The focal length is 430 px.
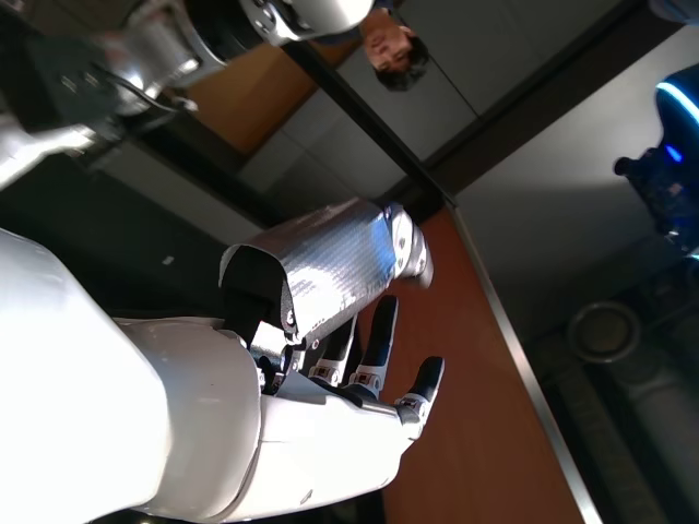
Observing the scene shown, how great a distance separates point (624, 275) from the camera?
2838 millimetres

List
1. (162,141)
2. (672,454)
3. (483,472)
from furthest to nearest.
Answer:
(672,454), (162,141), (483,472)

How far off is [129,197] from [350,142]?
1300 millimetres

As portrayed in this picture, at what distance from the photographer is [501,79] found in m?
2.266

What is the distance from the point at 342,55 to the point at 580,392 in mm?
2685

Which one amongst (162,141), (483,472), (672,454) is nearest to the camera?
(483,472)

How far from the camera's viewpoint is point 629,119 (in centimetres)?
205.3

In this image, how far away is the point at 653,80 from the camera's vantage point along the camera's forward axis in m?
1.928

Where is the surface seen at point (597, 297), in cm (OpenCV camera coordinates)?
(171.7, 23.1, 299.1)

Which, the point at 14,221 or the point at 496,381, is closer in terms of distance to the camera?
the point at 496,381

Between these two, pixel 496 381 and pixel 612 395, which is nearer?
pixel 496 381

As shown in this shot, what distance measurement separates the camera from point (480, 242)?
102.08 inches

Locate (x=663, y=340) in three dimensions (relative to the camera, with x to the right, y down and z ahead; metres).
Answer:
(2.002, 0.487, 2.742)

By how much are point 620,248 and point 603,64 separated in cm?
117.6

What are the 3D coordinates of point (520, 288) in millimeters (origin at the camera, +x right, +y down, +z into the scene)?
(1134, 164, 2906)

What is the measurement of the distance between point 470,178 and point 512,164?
0.744 feet

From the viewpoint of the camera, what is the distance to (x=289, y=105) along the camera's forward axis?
2.575 metres

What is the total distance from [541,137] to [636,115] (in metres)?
0.442

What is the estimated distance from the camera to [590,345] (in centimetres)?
261.3

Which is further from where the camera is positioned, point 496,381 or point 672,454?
point 672,454

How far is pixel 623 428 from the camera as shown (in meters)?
2.692

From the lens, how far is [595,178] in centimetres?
228.3

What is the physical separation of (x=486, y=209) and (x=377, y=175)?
0.701 meters
